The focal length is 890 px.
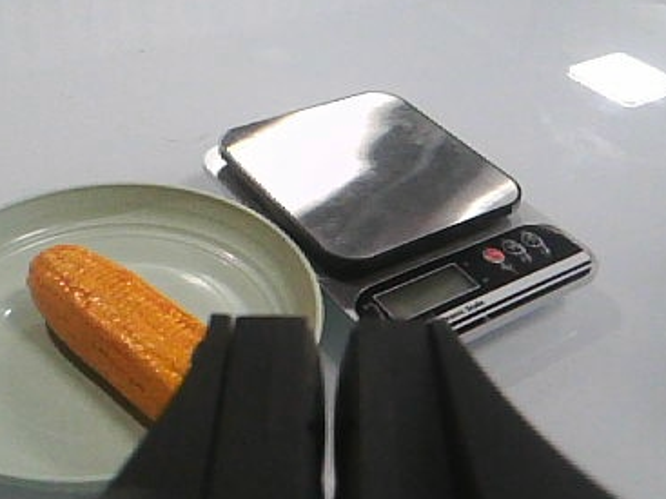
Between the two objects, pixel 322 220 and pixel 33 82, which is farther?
pixel 33 82

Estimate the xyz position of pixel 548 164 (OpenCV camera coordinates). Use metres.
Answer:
(0.148, -0.058, 0.607)

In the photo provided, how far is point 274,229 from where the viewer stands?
47.1 centimetres

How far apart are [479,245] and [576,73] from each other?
29.7 centimetres

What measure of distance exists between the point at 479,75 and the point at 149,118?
0.873 ft

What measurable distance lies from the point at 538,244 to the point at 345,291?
118 millimetres

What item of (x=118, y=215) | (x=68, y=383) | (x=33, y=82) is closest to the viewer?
(x=68, y=383)

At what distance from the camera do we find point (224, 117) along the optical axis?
0.62 metres

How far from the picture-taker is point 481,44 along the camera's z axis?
74.9 centimetres

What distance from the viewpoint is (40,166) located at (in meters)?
0.56

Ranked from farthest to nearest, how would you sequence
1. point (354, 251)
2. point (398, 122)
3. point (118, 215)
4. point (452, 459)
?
point (398, 122)
point (118, 215)
point (354, 251)
point (452, 459)

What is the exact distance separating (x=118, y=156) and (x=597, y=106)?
36.1cm

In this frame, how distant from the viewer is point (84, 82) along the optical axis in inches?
25.43

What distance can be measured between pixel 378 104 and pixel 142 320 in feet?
0.81

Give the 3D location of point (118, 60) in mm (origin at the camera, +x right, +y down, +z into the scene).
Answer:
(-165, -145, 675)

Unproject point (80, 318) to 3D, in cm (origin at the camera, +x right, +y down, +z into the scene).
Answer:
(-11.1, 3.0, 39.7)

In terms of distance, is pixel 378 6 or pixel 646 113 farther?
pixel 378 6

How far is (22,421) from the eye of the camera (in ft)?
1.28

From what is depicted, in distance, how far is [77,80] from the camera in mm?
647

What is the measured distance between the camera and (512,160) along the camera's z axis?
0.61m

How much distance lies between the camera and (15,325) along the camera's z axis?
0.43 meters

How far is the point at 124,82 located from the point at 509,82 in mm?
299

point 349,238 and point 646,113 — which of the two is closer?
point 349,238
